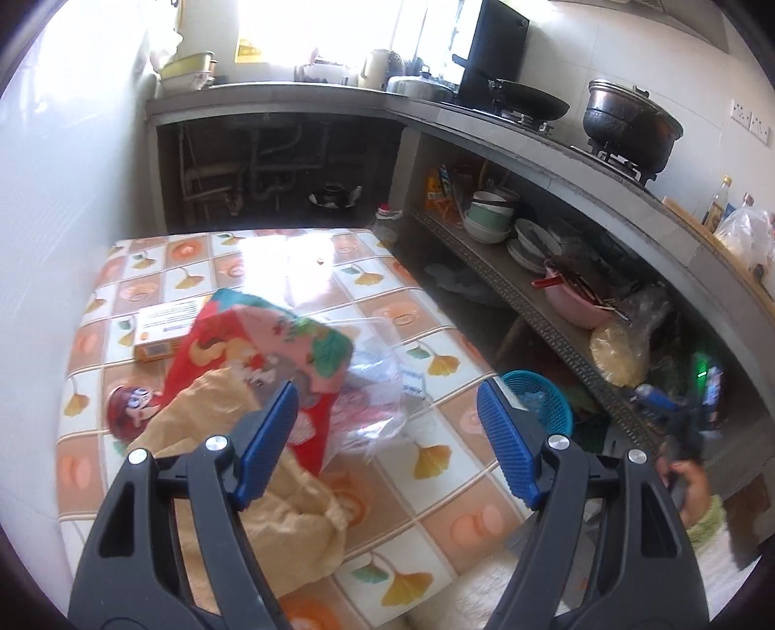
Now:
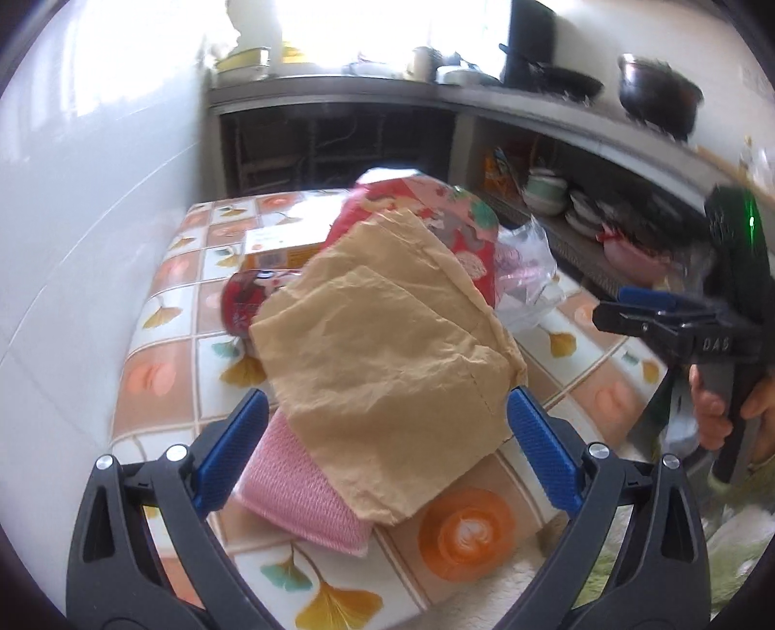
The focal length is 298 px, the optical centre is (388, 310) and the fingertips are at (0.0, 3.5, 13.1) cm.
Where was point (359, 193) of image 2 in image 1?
[195, 330]
